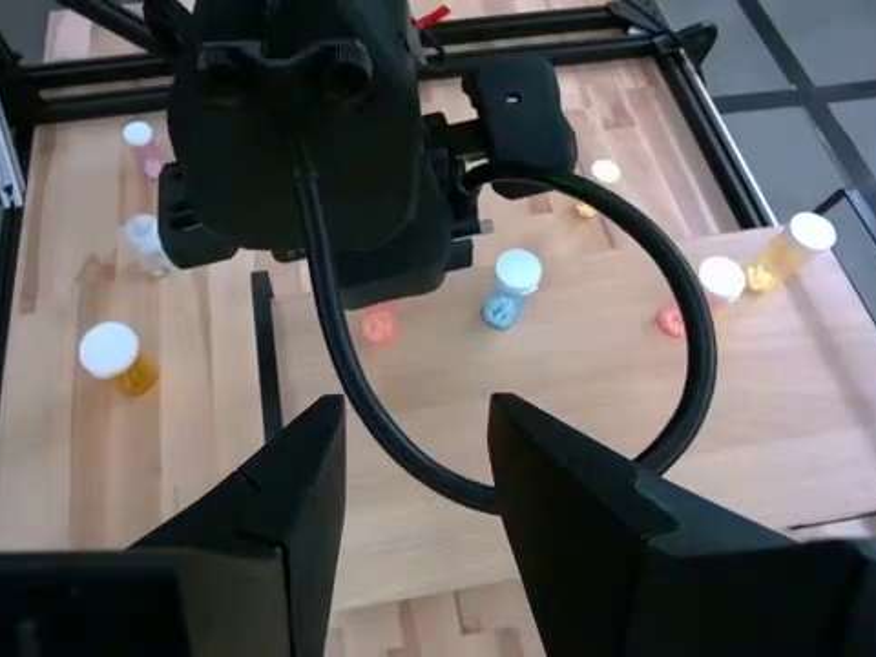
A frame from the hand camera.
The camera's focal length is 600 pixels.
Question: Let me know whether the white cap seen at (108, 347) exceeds 30 millimetres in width.
Answer: yes

Question: Determine whether the yellow bottle seen at (805, 238) or the white cap seen at (108, 347) is closer to the camera.
Answer: the yellow bottle

